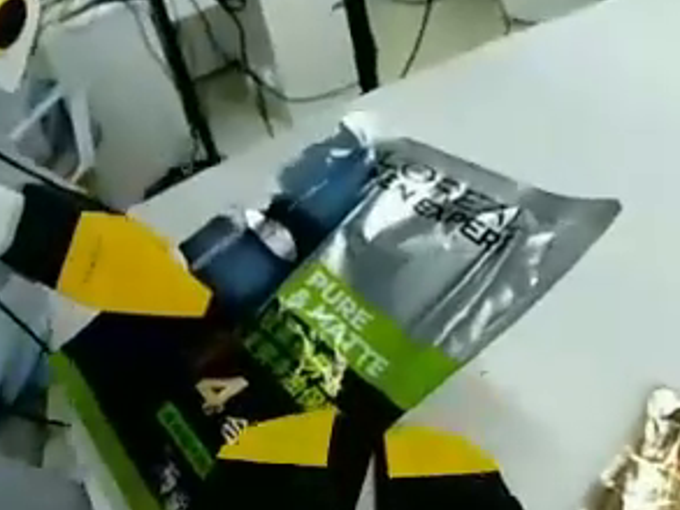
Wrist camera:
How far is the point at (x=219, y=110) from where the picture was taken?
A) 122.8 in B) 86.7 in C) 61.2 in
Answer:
B
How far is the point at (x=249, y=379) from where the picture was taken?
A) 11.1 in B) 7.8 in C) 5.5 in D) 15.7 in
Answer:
C
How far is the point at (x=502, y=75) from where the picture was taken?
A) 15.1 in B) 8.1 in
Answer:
A
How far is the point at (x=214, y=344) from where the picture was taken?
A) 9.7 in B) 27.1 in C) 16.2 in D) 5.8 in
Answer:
D
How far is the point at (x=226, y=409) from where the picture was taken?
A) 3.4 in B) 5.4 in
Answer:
B
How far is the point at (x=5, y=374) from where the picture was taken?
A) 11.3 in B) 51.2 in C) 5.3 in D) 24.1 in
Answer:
D
